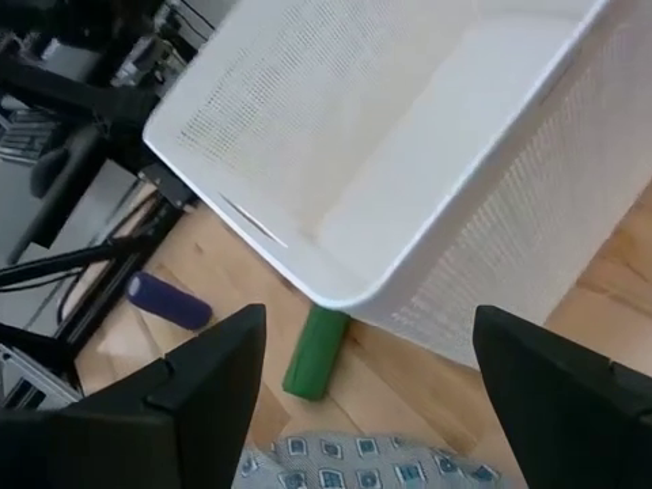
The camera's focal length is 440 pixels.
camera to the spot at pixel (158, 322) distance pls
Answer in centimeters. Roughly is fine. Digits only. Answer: 63
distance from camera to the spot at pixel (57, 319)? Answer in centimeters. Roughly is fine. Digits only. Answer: 77
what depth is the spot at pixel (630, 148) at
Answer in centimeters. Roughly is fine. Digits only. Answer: 27
